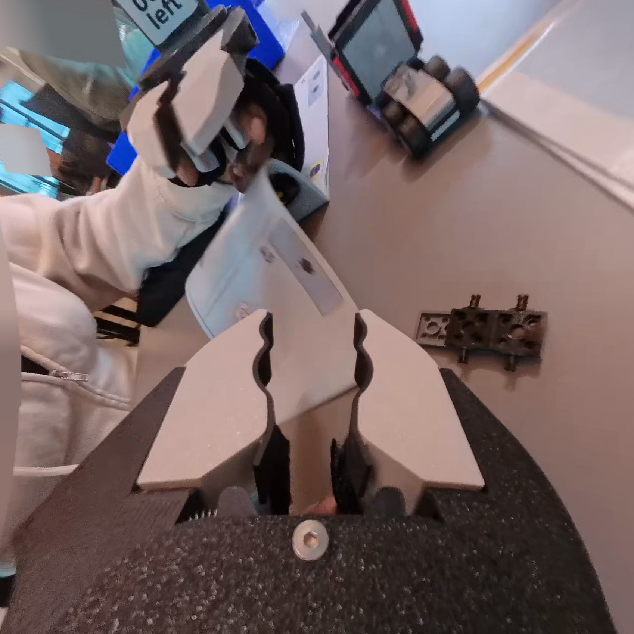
Tell me the distance from the viewpoint to the table seen at (462, 214).
(A) 34.4 cm
(B) 14.8 cm
(C) 22.5 cm
(D) 52.6 cm
(B)
Check: the truck seen at (404, 74) nearer than 27 cm to camera?
(A) Yes
(B) No
(A)
Can you tell if the booklet seen at (268, 284) is closer to the camera than the spot at pixel (326, 88)?
(A) Yes
(B) No
(A)
the camera and the spot at pixel (296, 185) less than 50 cm apart?
(A) Yes
(B) No
(A)
What's the distance to the spot at pixel (438, 75) from the camera position?
(A) 16.9 cm
(B) 8.4 cm
(A)
Which of the two, the spot at pixel (156, 107) or the spot at pixel (563, 345), is further from the camera?
(A) the spot at pixel (156, 107)
(B) the spot at pixel (563, 345)
(A)
Which of the spot at pixel (180, 307) and the spot at pixel (144, 275) is at the front, depth-wise?
(A) the spot at pixel (144, 275)
(B) the spot at pixel (180, 307)
(B)
Roughly how far is the spot at pixel (326, 88) from the booklet seen at (268, 284) in the actual scene?
(A) 13.4 cm
(B) 21.0 cm
(B)
